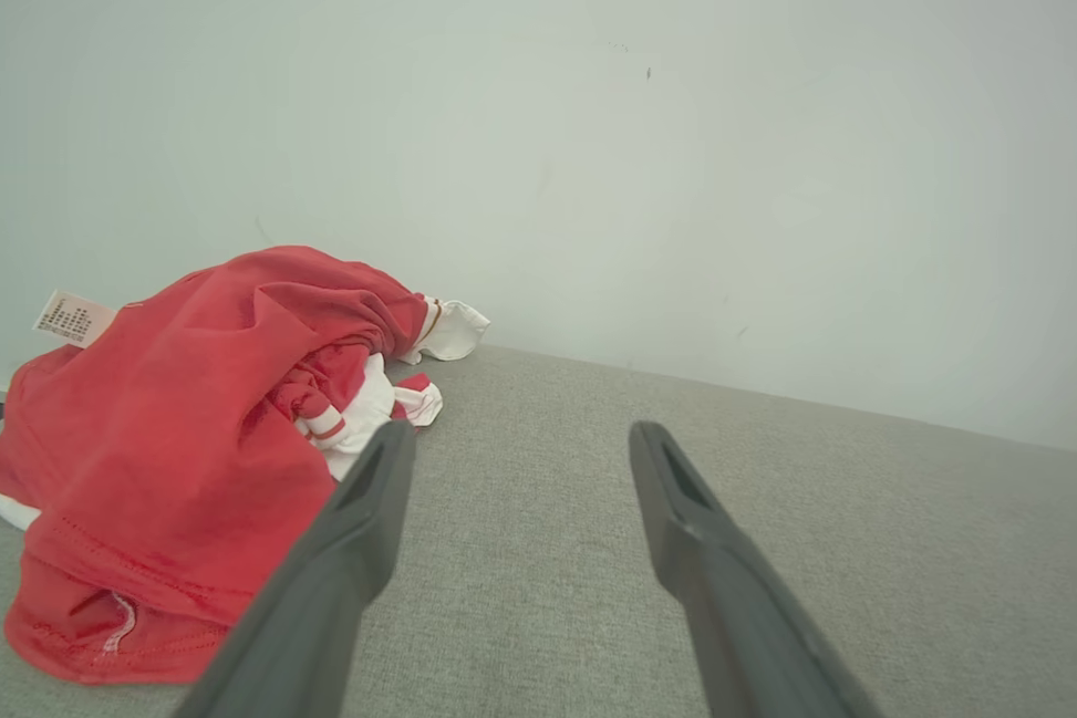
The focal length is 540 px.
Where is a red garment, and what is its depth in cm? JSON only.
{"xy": [154, 449], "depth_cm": 21.0}
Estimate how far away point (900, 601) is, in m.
0.270
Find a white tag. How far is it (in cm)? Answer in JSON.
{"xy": [75, 319], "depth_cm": 28.0}
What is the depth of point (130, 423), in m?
0.219
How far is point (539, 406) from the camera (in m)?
0.390
